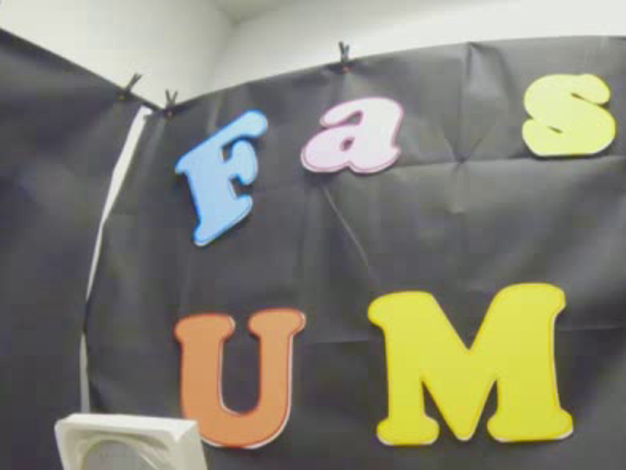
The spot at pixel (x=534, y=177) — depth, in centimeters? The camera sees the spot at pixel (x=534, y=177) at a depth of 94.4 cm.
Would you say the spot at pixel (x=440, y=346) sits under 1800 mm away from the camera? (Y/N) Y
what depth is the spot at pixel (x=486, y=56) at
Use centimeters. The spot at pixel (x=486, y=56) has a depth from the camera of 116.8 cm.
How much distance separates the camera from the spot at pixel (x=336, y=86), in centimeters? The spot at pixel (x=336, y=86) is at a depth of 131.2 cm.
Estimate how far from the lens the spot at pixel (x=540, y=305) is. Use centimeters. From the viewpoint of this photo, the spot at pixel (x=540, y=305) is 82.7 cm away.
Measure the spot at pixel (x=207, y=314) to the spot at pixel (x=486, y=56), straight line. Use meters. From the spot at pixel (x=207, y=314) to the spot at pixel (x=486, y=56) it is 0.936 m.
